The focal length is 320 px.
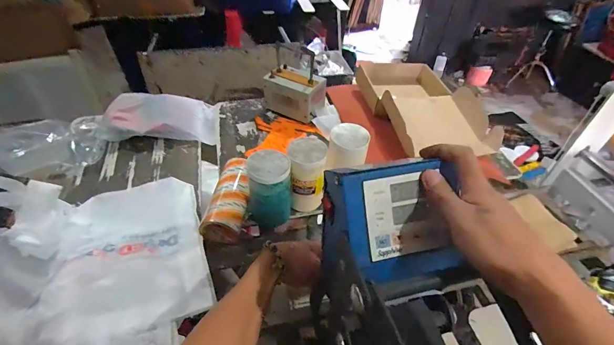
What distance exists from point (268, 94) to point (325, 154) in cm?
45.2

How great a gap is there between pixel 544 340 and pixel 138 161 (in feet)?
3.061

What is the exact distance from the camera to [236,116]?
3.544 feet

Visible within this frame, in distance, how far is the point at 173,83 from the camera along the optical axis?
61.64 inches

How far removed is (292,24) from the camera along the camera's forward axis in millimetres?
2001

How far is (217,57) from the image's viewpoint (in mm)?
1627

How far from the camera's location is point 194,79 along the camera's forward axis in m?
1.617

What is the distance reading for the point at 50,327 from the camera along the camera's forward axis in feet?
1.644

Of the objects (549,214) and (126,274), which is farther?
(549,214)

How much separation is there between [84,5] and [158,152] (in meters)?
1.260

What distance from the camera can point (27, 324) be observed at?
460 mm

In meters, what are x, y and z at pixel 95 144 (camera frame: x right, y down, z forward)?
(-0.591, -0.077, 0.905)

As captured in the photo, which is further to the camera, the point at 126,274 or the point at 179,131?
the point at 179,131

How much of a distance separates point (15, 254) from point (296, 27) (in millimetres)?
1837

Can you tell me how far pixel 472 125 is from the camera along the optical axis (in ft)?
3.211

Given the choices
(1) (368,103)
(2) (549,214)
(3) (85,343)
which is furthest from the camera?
(1) (368,103)

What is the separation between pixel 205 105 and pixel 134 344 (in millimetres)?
798

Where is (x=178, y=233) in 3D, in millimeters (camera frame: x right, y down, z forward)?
(-286, 136, 722)

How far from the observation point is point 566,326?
0.700ft

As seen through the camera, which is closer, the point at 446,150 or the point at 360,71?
the point at 446,150

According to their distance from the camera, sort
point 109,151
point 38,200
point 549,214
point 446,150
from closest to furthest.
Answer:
point 446,150 → point 38,200 → point 549,214 → point 109,151

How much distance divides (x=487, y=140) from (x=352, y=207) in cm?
80.0

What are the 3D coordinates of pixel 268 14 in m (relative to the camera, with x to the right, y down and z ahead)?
(-0.224, -0.925, 1.903)
